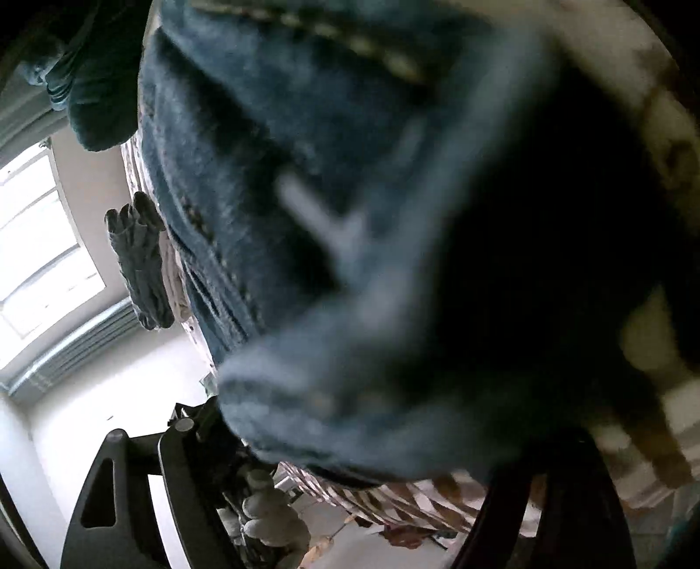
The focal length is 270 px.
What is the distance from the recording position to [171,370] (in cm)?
191.7

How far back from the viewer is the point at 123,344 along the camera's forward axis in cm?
184.2

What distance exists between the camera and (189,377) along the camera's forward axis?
1.942 m

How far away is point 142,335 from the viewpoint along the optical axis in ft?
6.450

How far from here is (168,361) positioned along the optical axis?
1.942 m

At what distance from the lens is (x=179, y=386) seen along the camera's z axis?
187.1 centimetres

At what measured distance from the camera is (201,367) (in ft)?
6.616
